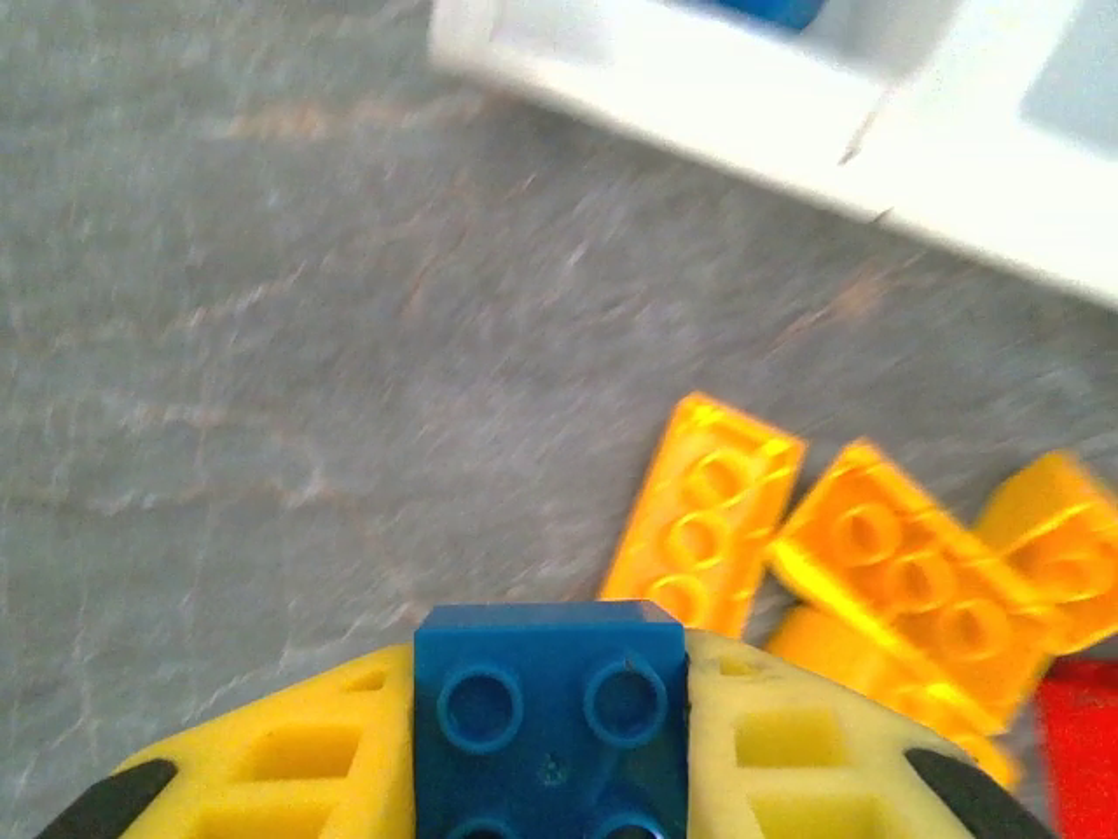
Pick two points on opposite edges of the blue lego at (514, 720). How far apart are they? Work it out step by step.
Actual span: about 2.8 cm
Edges: (414, 720), (683, 720)
Span in the image = 683 - 414 = 269 px
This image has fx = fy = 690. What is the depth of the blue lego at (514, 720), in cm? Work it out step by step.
Depth = focal length * actual span / span in the image = 690 * 2.8 / 269 = 7.2 cm
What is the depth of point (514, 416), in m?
0.176
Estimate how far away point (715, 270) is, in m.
0.192
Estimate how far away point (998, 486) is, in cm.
18.7
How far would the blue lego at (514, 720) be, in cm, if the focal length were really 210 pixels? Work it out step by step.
Depth = focal length * actual span / span in the image = 210 * 2.8 / 269 = 2.2 cm
